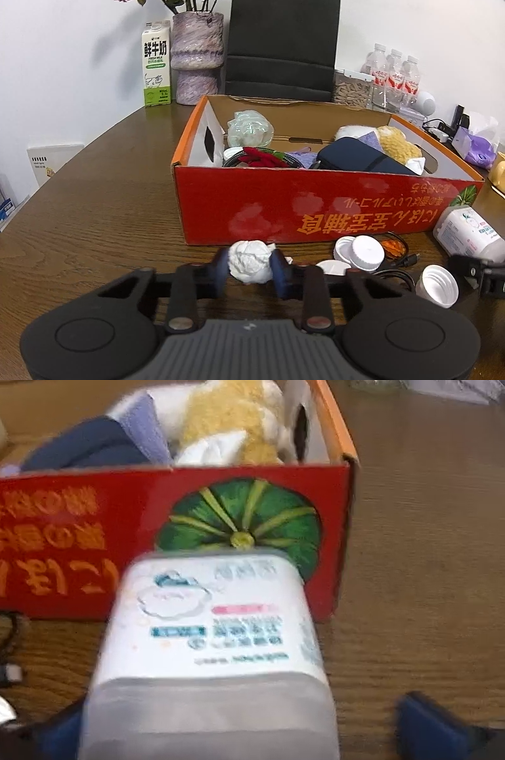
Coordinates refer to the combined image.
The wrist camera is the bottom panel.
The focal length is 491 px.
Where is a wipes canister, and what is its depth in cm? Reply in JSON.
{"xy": [209, 678], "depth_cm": 12.1}
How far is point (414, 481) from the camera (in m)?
0.31
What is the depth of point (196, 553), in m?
0.17
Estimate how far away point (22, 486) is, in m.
0.16
